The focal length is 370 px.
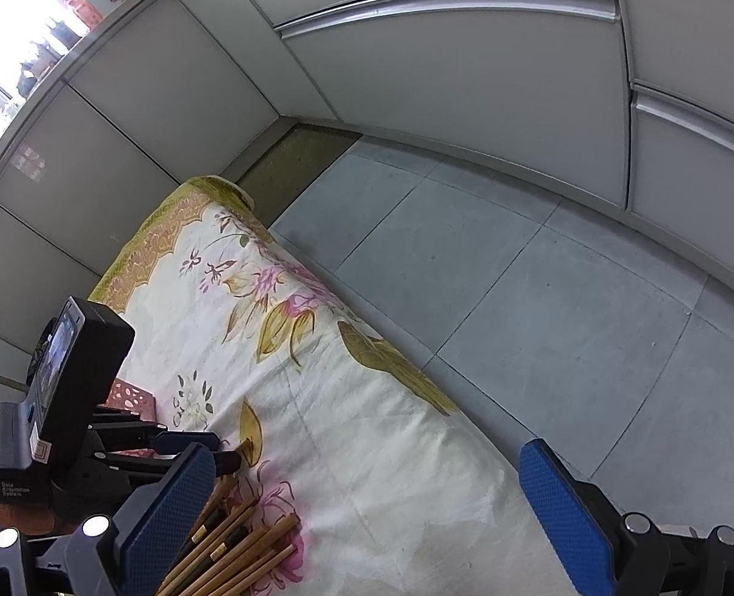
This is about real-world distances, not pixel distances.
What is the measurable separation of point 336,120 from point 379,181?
246mm

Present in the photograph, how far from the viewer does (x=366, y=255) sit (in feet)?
2.45

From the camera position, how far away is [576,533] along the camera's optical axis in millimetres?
64

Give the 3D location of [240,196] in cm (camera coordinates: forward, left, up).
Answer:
(69.6, 24.8, 20.6)

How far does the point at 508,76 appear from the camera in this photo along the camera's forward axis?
417 mm

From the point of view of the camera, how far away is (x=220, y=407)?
0.920 feet

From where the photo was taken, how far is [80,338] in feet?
0.43

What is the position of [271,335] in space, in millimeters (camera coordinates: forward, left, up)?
(289, 76, -29)

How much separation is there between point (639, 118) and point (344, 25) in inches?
19.82

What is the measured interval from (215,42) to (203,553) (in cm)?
126.4

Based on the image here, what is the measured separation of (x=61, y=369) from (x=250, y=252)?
0.26 metres

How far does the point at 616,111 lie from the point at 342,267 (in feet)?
1.88

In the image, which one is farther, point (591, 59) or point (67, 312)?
point (591, 59)

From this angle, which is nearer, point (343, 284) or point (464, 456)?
point (464, 456)

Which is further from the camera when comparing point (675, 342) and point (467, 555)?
point (675, 342)

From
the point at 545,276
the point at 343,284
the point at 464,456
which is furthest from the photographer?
the point at 343,284

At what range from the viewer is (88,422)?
0.14m

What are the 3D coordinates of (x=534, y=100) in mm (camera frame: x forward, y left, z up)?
(419, -224, 274)

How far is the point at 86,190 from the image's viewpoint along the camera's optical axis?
34.18 inches

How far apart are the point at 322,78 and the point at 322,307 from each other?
72.5cm

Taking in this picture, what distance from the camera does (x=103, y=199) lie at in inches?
36.27

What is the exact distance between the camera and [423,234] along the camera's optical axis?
0.70 metres

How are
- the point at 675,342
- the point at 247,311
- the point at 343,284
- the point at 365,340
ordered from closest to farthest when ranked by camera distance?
the point at 365,340 < the point at 247,311 < the point at 675,342 < the point at 343,284
